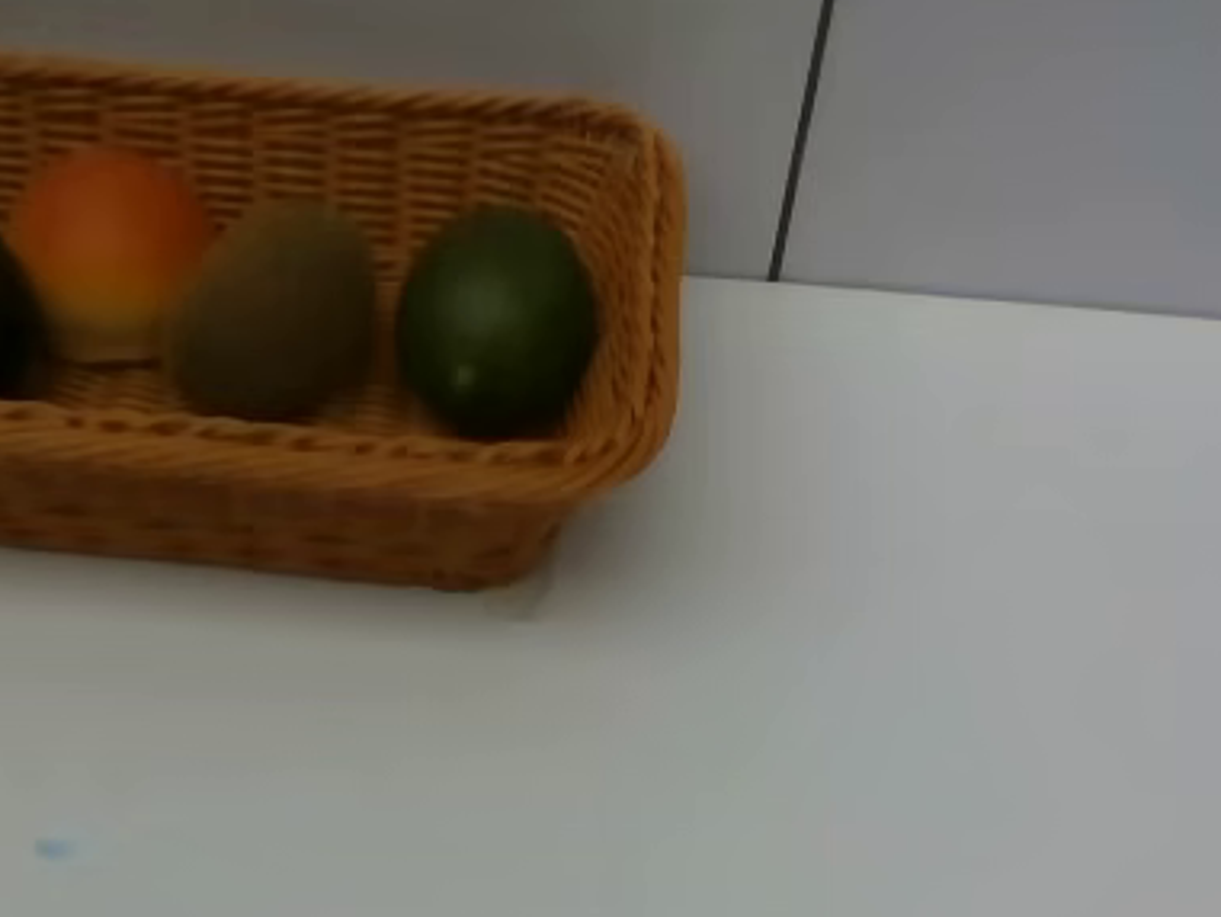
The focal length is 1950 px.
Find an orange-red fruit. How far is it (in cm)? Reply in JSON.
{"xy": [110, 238], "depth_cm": 60.4}
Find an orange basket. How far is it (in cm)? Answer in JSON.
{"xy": [104, 469], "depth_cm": 52.1}
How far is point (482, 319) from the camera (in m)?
0.577
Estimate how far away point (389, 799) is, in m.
0.519
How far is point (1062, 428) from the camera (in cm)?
63.7
